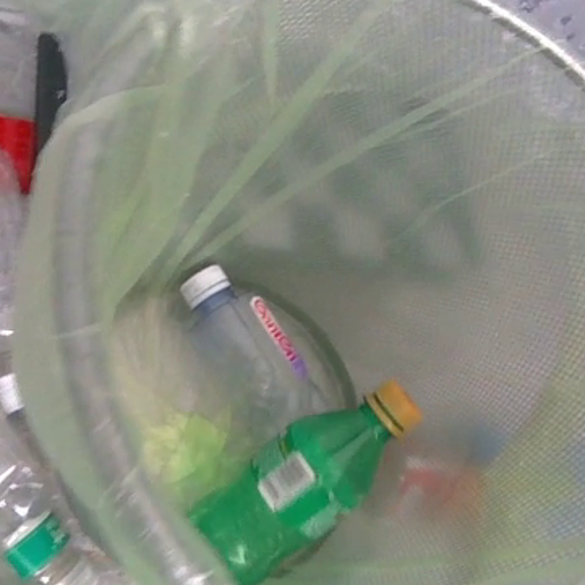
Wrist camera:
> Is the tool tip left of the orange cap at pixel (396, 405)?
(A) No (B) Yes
B
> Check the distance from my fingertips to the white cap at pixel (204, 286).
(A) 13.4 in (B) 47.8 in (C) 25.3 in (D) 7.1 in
A
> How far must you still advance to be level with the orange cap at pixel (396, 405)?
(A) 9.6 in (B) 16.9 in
A
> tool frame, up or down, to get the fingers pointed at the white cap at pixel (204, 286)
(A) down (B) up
A
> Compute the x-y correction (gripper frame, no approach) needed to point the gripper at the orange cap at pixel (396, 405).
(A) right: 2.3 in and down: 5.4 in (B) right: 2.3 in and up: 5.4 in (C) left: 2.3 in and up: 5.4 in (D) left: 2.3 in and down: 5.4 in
A
